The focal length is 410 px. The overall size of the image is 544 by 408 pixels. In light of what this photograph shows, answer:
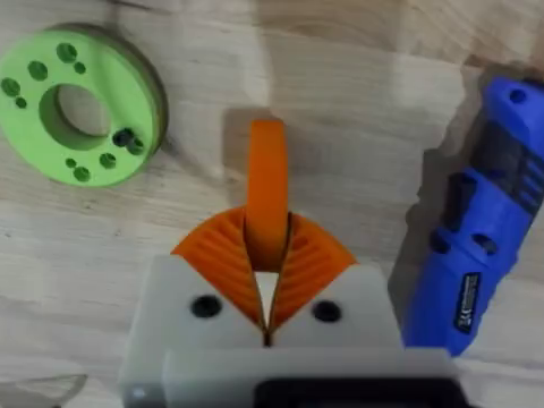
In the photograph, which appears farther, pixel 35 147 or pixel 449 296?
pixel 449 296

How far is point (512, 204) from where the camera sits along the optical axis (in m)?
0.229

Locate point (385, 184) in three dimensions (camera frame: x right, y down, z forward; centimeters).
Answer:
(7.2, -1.3, 26.4)

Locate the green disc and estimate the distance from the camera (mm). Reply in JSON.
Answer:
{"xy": [77, 107], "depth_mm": 235}

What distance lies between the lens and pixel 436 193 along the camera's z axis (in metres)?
0.268

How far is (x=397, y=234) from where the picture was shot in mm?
285

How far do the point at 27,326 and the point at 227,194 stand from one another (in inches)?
8.35

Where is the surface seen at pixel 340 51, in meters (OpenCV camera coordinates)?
(0.036, -0.082, 0.222)

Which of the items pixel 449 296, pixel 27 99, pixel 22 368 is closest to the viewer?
pixel 27 99

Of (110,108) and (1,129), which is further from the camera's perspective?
(1,129)

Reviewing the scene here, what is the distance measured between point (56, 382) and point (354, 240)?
30.0cm

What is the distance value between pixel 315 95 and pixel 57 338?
28.8cm

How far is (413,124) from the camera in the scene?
24.4 cm

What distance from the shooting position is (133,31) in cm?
21.5

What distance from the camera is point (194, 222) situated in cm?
27.9

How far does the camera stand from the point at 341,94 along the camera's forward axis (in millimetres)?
234

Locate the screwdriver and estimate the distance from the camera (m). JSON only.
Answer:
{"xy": [489, 215], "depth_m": 0.234}

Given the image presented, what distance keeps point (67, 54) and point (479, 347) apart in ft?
1.183

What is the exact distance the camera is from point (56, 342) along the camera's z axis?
34.4 centimetres
